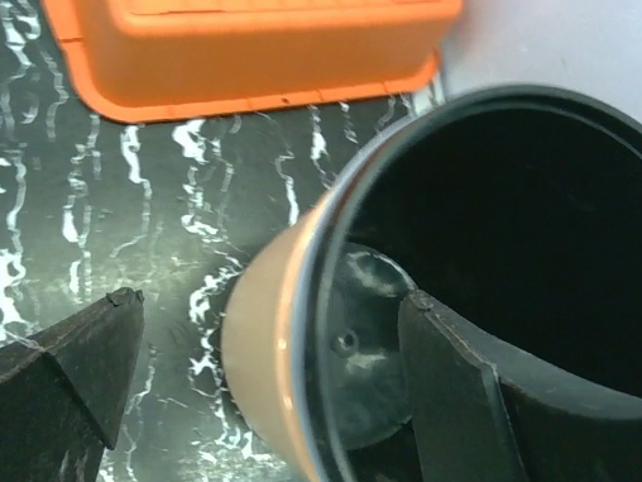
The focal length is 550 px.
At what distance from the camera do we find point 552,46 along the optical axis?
497mm

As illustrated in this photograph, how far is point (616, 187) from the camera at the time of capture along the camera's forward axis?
0.307 meters

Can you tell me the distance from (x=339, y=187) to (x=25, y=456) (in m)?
0.174

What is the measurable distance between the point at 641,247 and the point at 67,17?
1.562 ft

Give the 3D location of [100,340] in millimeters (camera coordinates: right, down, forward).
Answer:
(-47, 21, 114)

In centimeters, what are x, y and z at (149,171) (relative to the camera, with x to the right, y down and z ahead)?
(-15.2, -6.2, 47.8)

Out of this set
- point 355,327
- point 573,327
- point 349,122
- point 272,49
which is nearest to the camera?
point 573,327

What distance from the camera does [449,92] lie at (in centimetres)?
62.6

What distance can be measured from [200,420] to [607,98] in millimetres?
428

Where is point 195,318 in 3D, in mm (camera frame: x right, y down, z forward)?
(-110, 67, 473)

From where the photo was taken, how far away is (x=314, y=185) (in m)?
0.535

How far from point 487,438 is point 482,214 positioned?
32.4 cm

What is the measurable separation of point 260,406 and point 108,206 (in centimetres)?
21.8

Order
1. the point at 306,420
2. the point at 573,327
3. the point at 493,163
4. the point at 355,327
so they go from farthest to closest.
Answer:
the point at 355,327 → the point at 573,327 → the point at 493,163 → the point at 306,420

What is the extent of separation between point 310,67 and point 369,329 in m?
0.250

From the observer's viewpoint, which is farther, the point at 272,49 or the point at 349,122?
the point at 349,122

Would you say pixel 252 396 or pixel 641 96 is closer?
pixel 252 396

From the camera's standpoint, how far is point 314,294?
0.711 ft

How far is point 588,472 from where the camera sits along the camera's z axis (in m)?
0.057

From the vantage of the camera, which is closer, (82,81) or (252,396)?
(252,396)

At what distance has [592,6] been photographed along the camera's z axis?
0.459 metres

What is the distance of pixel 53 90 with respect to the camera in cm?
45.9

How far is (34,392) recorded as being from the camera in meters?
0.086
